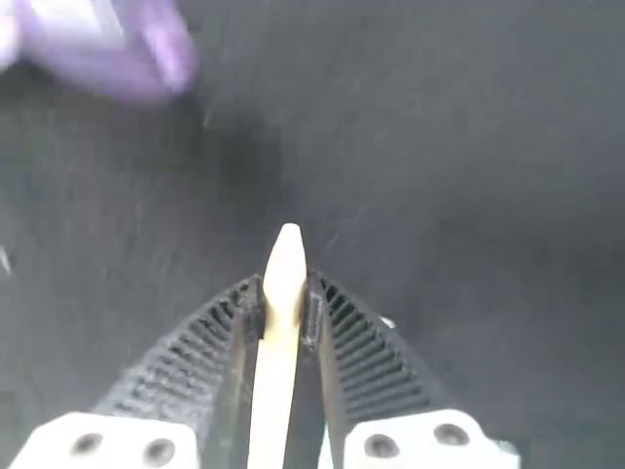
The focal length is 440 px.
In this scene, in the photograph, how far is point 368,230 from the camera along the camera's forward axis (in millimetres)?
216

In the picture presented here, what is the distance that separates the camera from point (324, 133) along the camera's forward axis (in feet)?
0.725

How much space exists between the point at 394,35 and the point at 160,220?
0.501 feet

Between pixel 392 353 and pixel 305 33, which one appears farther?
pixel 305 33

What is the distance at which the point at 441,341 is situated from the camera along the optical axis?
20.9cm

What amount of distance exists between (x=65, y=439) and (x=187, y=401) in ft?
0.069

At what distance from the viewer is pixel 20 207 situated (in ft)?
0.852

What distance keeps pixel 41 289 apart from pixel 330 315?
0.210 meters

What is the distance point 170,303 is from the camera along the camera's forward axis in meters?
0.239

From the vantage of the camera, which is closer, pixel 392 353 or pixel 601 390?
pixel 392 353

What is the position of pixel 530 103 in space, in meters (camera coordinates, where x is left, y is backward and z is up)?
(-0.101, -0.201, 0.057)

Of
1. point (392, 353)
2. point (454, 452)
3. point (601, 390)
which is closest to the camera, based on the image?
point (454, 452)

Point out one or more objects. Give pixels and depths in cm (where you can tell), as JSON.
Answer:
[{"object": "cream pen", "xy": [275, 391]}, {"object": "bench", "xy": [469, 148], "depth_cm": 20.6}]

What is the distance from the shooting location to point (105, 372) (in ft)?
0.809

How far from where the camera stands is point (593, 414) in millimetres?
195

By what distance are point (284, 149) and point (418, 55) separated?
0.079 meters

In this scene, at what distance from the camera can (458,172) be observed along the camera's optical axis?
0.681 ft

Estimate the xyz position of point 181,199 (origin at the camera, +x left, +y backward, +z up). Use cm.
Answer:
(6.8, -23.8, 1.6)
